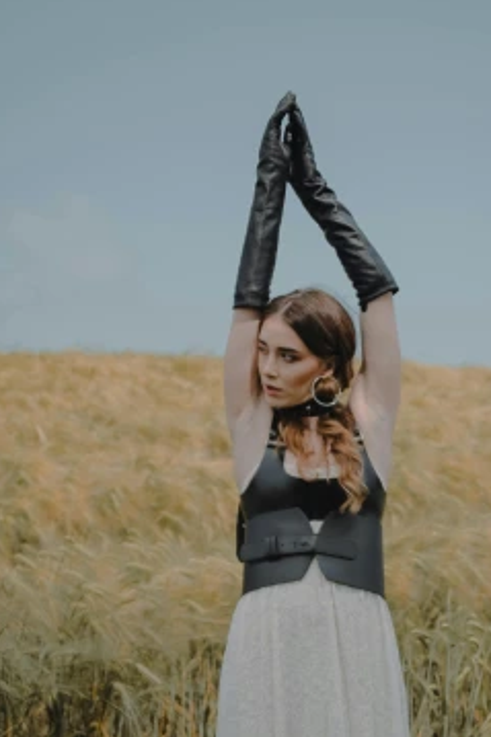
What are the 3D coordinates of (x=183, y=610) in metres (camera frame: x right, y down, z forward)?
(-0.17, 0.67, 3.41)

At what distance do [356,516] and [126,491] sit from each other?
3004 millimetres

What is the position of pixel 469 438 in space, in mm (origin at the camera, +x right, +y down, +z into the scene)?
(1370, 424, 7512)

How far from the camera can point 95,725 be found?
124 inches

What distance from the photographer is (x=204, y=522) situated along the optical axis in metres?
4.85

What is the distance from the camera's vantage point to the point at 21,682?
3.20 m

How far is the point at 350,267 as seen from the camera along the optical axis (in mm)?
2403

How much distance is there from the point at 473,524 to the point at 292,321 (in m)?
2.29

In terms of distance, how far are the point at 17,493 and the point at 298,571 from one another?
3205mm

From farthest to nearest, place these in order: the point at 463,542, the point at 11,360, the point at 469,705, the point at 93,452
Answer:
the point at 11,360
the point at 93,452
the point at 463,542
the point at 469,705

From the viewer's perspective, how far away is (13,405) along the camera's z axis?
28.8ft

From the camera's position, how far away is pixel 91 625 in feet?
11.0

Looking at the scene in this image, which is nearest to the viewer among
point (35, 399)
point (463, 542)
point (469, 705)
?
point (469, 705)

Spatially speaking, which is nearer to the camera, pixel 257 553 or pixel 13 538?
pixel 257 553

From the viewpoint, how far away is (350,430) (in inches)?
93.3

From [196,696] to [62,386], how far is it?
7013mm

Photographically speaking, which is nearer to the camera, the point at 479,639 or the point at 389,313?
the point at 389,313

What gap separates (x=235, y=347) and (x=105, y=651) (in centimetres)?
120

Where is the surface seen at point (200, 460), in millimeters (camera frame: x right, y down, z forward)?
(-221, 456, 6109)

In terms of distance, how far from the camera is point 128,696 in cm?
305

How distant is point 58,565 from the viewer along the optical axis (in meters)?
3.80

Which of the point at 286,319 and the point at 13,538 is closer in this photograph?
the point at 286,319

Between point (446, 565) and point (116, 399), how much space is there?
568 cm
